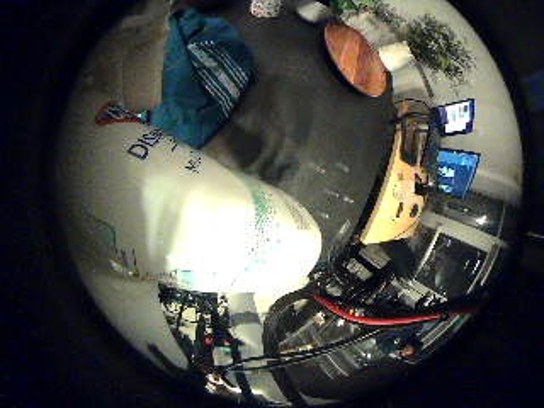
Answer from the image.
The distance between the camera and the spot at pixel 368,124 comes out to 0.342 m.
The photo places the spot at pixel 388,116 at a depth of 0.385 m.
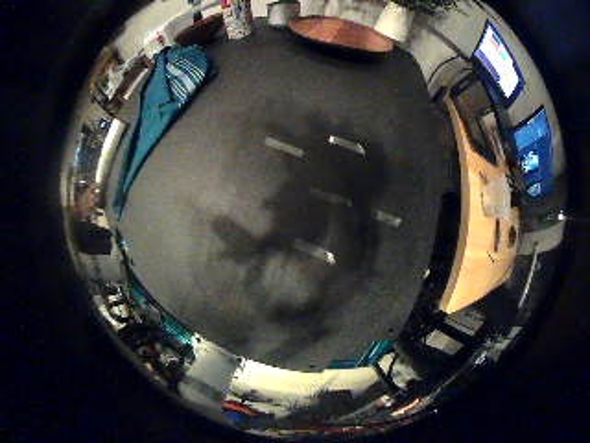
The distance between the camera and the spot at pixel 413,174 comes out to 0.176 m.
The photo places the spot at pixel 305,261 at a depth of 0.143 m.
